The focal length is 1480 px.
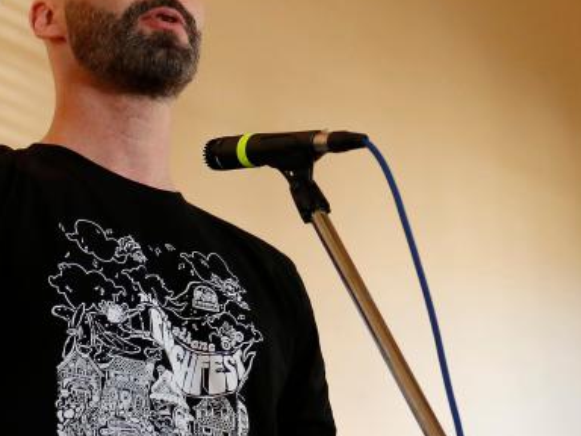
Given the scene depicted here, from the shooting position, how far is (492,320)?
3815 mm

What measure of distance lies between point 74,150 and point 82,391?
0.37 metres

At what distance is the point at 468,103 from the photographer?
4123 mm

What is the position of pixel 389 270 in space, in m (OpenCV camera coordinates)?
(0.24, 0.13, 3.58)

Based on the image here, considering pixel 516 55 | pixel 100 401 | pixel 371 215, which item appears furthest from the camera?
pixel 516 55

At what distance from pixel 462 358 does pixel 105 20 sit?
2.19 meters

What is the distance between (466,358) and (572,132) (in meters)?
1.05

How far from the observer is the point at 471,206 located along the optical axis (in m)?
3.93

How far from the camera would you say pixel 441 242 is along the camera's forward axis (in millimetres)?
3771

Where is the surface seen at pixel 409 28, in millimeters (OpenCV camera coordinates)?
(327, -522, 4081)

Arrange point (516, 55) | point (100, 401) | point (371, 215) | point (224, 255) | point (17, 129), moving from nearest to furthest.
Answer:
point (100, 401), point (224, 255), point (17, 129), point (371, 215), point (516, 55)

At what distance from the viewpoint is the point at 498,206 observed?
402 cm

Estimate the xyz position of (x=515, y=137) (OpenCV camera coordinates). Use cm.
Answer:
(64, -23, 421)

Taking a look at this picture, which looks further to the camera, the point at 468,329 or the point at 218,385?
the point at 468,329

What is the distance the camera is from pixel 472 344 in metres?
3.72

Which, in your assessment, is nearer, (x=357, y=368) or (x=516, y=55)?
(x=357, y=368)

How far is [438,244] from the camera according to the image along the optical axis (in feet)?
12.3

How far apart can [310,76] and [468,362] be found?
814 mm

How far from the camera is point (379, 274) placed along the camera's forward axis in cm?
356

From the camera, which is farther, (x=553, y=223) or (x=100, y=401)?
(x=553, y=223)

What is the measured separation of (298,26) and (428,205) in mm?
562

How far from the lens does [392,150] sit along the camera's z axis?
12.5 feet

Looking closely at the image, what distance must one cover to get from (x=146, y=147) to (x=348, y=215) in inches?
78.8
